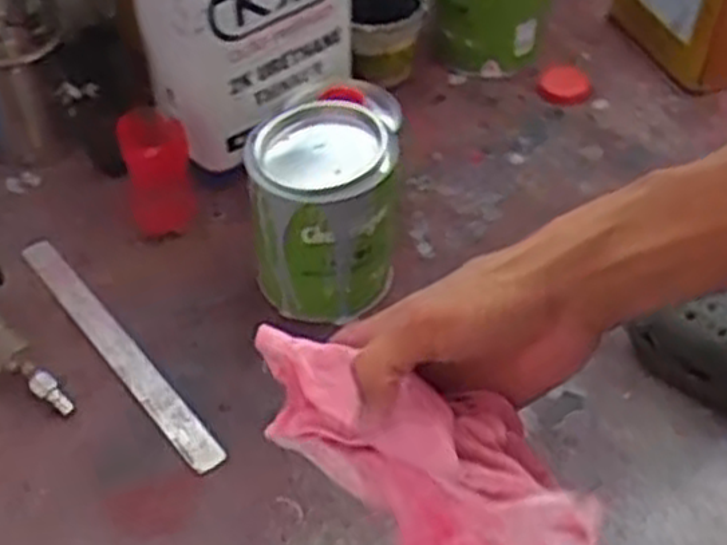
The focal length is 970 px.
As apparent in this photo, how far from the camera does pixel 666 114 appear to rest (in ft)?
3.173

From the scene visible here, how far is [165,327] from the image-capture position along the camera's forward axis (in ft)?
2.545

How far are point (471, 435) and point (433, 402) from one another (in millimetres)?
25

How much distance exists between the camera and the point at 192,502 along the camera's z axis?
0.655m

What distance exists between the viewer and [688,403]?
2.368ft

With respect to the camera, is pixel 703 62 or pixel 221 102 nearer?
pixel 221 102

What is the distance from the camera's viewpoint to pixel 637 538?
0.636 meters

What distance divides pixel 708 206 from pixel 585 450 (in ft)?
0.946

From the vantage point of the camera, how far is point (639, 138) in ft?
3.024

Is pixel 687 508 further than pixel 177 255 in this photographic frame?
No

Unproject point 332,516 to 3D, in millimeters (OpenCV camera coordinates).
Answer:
(-21, 164, 640)

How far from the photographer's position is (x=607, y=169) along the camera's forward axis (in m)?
0.909

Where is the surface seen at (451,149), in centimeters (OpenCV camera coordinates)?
(7.8, -11.0, 90.8)

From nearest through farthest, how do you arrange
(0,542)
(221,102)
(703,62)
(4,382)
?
(0,542), (4,382), (221,102), (703,62)

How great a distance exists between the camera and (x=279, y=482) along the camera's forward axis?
0.665 meters

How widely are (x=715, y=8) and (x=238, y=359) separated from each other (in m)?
0.536

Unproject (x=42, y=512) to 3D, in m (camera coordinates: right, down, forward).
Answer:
(-0.225, 0.168, 0.649)

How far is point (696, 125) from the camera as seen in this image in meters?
0.948

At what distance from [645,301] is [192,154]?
47.9 cm

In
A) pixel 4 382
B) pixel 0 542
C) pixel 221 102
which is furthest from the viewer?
pixel 221 102

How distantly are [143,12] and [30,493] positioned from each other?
391mm

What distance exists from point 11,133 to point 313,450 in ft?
1.655

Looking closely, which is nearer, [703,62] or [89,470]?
[89,470]
